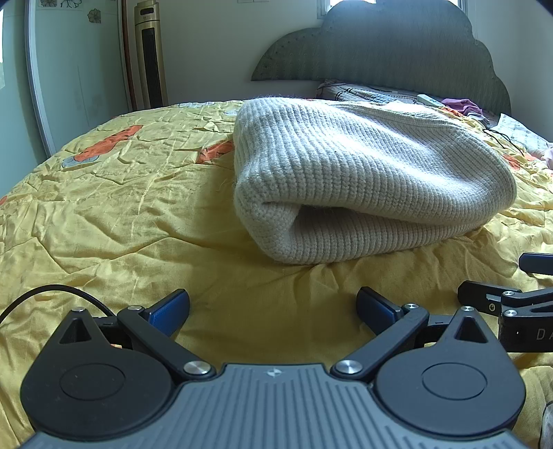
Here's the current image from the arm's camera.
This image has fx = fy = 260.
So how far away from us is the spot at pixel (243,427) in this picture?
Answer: I'd say 4.2 centimeters.
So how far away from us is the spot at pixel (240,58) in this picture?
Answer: I'd say 117.0 centimeters.
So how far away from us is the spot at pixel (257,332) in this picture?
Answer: I'd say 13.3 centimeters.
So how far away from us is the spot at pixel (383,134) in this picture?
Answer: I'd say 20.0 centimeters.
